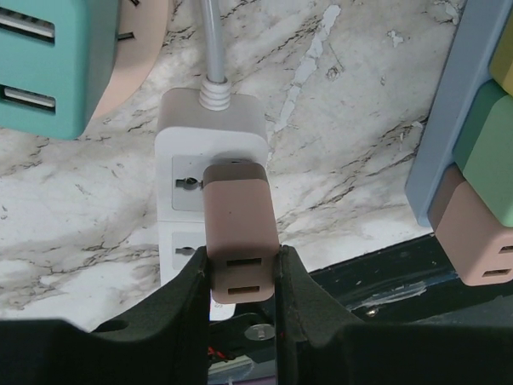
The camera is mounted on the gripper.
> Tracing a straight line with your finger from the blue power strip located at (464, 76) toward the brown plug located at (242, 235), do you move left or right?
left
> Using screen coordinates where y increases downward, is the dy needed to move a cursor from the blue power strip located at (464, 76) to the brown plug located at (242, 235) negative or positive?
positive
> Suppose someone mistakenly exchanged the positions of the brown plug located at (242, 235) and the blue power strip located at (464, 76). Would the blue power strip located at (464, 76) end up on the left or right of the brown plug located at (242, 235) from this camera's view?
left
